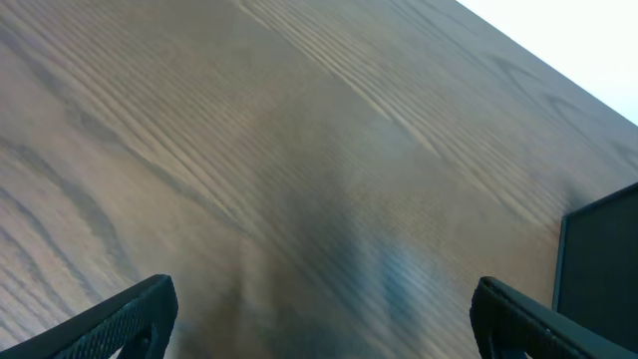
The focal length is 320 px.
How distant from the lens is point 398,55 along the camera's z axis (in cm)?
38.9

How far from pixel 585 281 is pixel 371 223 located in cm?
18.3

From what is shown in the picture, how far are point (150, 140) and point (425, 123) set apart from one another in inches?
10.08

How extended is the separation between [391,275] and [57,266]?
0.672 feet

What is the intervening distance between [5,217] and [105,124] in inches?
3.15

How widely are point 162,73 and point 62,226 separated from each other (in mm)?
141

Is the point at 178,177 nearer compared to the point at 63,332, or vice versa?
the point at 63,332

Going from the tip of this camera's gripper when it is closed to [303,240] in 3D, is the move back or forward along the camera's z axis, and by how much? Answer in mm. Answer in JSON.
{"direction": "forward", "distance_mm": 132}

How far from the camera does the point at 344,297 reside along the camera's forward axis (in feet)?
0.71

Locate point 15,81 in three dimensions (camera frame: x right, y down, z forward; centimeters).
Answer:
(-21.2, -6.8, 22.1)

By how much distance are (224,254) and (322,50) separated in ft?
0.80

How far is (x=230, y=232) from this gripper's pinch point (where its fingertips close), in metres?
0.13

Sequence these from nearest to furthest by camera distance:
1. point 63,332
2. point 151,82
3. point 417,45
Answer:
point 63,332 < point 151,82 < point 417,45

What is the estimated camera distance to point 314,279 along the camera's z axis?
21.5 cm

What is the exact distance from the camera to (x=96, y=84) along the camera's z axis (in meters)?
0.24

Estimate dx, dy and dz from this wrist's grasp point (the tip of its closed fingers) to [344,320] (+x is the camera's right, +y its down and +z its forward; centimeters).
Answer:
(1.5, 5.7, 11.3)

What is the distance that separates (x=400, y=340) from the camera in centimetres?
21.2

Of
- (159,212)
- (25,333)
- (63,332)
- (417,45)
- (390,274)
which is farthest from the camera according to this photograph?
(417,45)

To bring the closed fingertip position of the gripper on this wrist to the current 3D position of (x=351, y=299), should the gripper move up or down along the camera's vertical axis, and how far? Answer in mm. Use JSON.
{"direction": "down", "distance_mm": 46}

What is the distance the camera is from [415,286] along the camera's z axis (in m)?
0.24

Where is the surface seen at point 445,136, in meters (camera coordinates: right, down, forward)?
(0.128, -0.046, 0.337)

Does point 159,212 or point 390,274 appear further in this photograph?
point 390,274

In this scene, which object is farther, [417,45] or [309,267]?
[417,45]

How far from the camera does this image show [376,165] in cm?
28.5

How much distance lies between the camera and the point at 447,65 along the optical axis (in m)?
0.41

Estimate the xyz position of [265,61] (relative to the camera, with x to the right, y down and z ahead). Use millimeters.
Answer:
(-54, -114, 310)

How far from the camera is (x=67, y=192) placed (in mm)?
195
